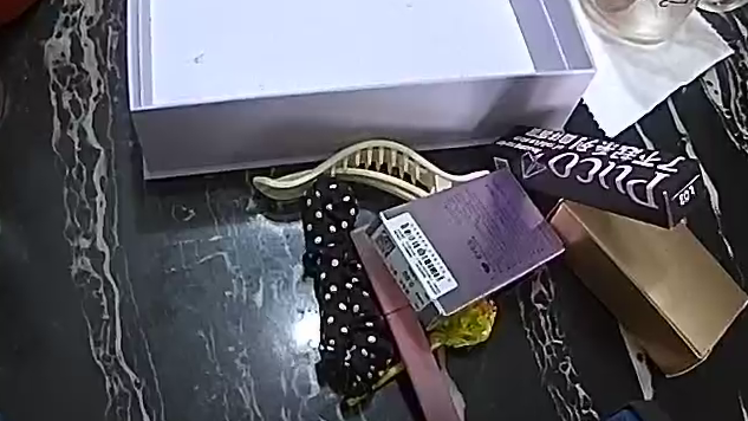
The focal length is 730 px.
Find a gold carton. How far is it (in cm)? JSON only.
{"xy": [654, 282], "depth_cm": 29.5}
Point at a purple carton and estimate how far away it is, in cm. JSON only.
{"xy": [464, 246], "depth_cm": 29.7}
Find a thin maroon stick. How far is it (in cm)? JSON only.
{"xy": [423, 396], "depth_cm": 29.1}
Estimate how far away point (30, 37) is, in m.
0.393
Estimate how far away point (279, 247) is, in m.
0.339
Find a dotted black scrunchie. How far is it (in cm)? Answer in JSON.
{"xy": [340, 287], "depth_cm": 31.0}
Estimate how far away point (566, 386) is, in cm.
31.1
